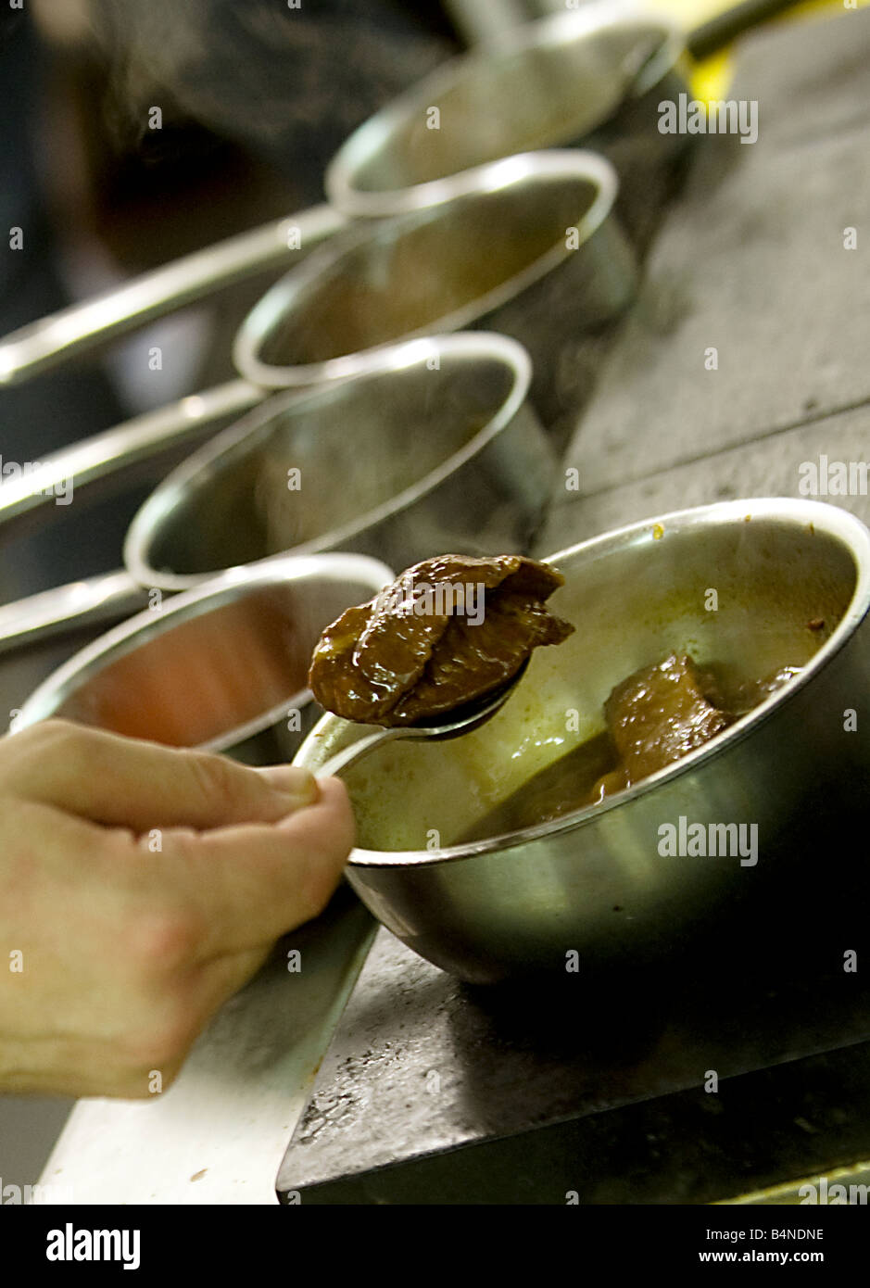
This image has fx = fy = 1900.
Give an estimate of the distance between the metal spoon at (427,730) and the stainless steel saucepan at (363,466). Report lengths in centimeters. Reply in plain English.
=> Roughly 30.6 cm in a straight line.
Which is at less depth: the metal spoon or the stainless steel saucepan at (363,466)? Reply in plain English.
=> The metal spoon is the nearer one.
